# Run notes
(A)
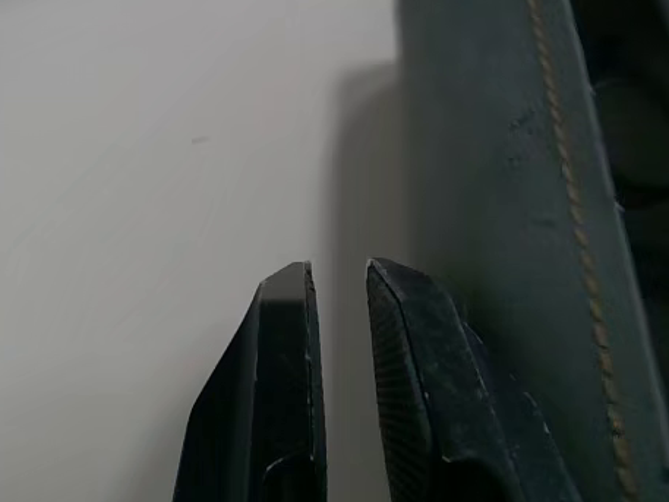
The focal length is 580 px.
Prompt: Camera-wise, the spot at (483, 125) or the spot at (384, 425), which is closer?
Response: the spot at (384, 425)

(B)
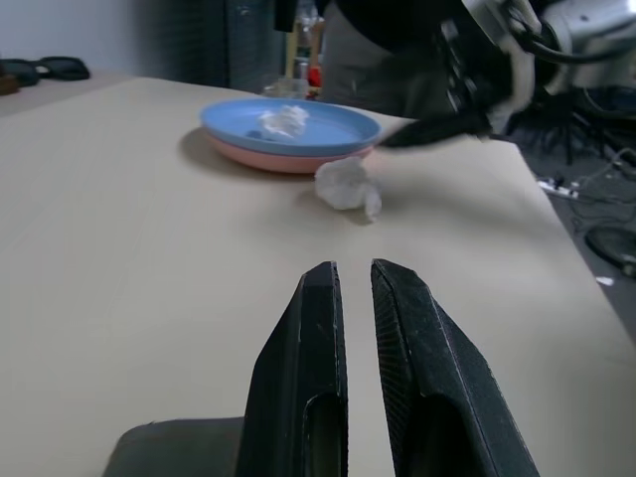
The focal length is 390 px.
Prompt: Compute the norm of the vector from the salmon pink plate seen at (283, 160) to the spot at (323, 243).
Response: about 12.0 centimetres

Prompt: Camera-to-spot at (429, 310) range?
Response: about 7.3 centimetres

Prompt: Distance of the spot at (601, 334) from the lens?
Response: about 23.2 centimetres

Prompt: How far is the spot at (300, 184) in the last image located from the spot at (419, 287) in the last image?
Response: about 28.6 centimetres

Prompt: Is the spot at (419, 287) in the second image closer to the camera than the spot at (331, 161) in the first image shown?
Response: yep

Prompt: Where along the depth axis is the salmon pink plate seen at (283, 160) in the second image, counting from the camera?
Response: about 36.6 centimetres

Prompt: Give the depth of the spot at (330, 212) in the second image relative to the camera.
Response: about 31.9 centimetres

